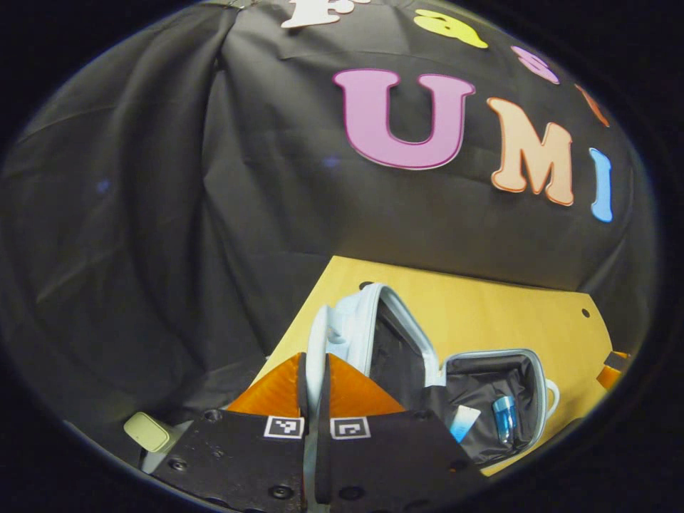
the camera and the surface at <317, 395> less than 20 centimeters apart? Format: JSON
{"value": true}
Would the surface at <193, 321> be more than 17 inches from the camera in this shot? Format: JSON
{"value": true}
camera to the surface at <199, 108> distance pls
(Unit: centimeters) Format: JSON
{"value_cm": 42.2}
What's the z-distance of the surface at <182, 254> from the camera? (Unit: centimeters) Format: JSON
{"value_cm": 52.6}
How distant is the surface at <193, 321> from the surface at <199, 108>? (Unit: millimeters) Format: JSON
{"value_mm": 758}
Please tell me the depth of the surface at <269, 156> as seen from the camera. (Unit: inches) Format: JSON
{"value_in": 21.3}
